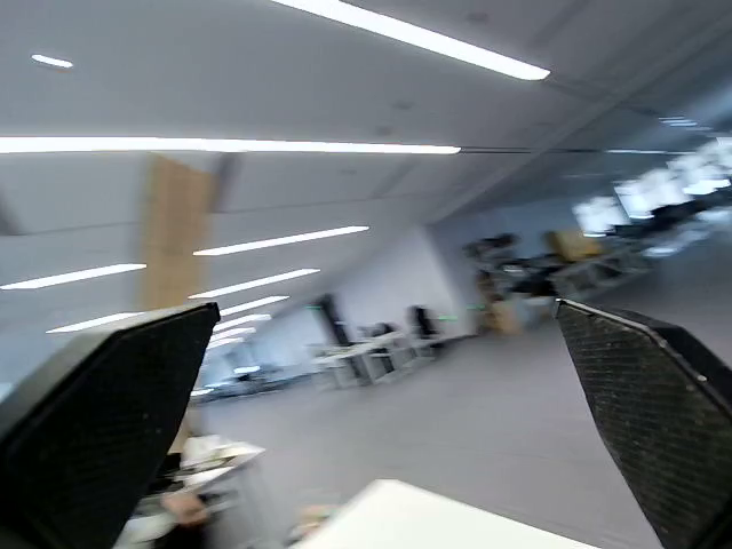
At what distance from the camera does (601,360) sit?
0.256 feet

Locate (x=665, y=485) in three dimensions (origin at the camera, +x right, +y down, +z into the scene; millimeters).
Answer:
(51, 35, 61)

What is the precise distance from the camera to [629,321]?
0.229ft

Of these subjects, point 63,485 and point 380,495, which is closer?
point 63,485

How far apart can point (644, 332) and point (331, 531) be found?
3.099 ft

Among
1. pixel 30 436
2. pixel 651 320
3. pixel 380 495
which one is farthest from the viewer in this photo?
pixel 380 495

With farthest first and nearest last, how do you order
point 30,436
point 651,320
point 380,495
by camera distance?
point 380,495 > point 651,320 > point 30,436

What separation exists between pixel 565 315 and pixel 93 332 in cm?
10.7

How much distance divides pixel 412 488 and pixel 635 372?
90.6cm

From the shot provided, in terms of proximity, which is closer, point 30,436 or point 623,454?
point 30,436

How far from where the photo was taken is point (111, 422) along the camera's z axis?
0.198ft

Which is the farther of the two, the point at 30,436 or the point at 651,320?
the point at 651,320

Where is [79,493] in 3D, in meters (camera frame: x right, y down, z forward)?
(-0.047, 0.032, 0.054)

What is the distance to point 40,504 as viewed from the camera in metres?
0.05

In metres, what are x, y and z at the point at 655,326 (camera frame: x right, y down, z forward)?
(0.052, 0.007, 0.066)

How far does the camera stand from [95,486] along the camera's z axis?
0.187 feet

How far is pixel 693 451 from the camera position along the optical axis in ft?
0.18

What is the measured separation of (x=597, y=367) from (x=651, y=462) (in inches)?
0.82

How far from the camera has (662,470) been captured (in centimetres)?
6.2

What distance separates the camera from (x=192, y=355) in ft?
0.28

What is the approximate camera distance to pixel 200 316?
0.09 metres

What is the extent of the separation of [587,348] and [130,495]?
0.10 m
